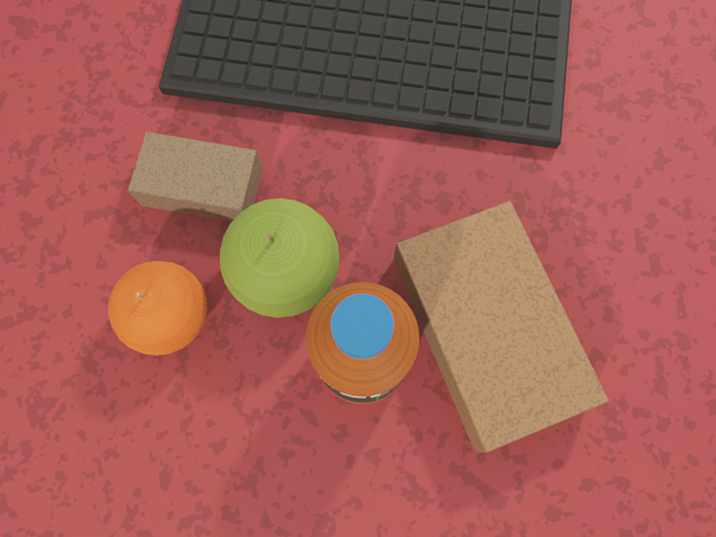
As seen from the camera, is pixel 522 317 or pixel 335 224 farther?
pixel 335 224

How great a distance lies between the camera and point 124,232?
43.9 centimetres

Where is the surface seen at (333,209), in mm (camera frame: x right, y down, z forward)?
(-18, -43, 442)

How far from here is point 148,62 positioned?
47.6 cm

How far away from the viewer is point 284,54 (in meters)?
0.457

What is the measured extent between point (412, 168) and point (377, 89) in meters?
0.063

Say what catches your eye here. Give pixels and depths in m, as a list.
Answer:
- bottle (362, 341): 0.287 m

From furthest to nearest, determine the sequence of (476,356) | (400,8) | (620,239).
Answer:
(400,8)
(620,239)
(476,356)

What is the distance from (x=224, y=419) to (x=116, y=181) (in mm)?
193

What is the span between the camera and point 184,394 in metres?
0.407

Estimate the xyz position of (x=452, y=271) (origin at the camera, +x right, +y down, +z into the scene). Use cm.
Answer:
(6.0, 0.2, 38.9)

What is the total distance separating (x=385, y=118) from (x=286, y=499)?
10.75 inches

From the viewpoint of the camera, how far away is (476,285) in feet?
1.267

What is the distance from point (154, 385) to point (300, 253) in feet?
0.469

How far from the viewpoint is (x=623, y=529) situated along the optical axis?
15.08 inches

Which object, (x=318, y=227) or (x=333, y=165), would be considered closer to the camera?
(x=318, y=227)

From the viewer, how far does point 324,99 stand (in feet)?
1.477

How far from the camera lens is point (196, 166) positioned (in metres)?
0.419
